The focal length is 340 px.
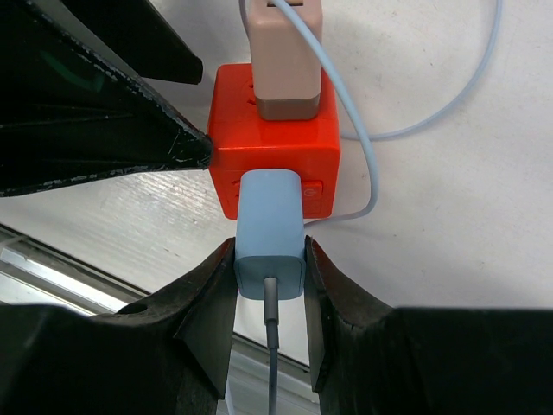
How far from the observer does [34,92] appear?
0.322ft

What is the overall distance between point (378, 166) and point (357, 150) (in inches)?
0.69

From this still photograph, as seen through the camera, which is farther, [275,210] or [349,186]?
[349,186]

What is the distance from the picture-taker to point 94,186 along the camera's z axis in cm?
22.9

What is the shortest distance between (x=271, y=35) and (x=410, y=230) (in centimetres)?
16.1

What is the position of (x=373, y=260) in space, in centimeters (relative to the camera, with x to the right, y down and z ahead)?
(6.1, 3.7, 23.0)

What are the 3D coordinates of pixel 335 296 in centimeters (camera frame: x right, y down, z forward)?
(1.3, 2.3, 8.6)

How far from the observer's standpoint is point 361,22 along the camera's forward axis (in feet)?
0.69

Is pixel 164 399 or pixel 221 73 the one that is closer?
pixel 164 399

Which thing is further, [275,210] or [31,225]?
[31,225]

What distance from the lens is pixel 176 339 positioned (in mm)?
67

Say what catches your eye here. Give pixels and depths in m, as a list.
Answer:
- light blue plug [270,242]: 0.123 m

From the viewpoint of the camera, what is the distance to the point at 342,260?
9.07 inches

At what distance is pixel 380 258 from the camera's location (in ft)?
0.75

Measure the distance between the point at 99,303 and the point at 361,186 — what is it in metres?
0.20

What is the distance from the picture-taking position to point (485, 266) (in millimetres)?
228

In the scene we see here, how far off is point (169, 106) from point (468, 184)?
0.628ft

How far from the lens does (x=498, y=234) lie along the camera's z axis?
0.22 m
